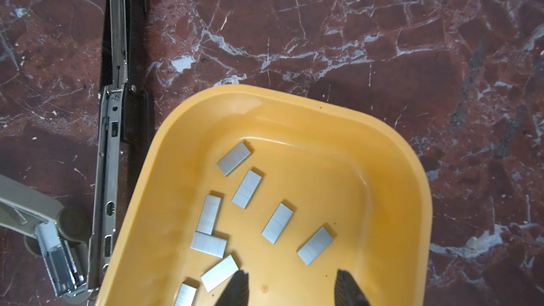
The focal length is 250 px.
The arm's lateral step to align the jaws with the black stapler @ (x=120, y=32) is 13.6 cm to the left.
To point right at the yellow tray @ (x=288, y=97), I need to shift 0.2 cm to the right and 4.1 cm up.
Only counting the approach direction, the black stapler @ (x=120, y=32) is forward of the fingertip plane by 16.1 cm.
